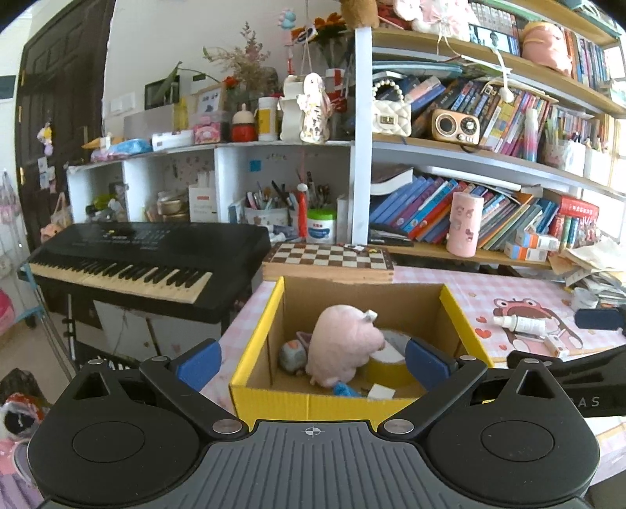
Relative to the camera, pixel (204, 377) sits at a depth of 11.3 centimeters.
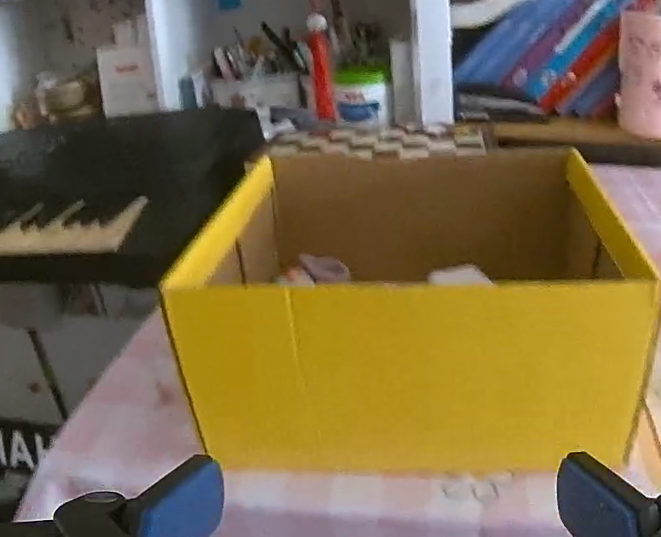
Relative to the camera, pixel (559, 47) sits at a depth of 79.1 centimeters.
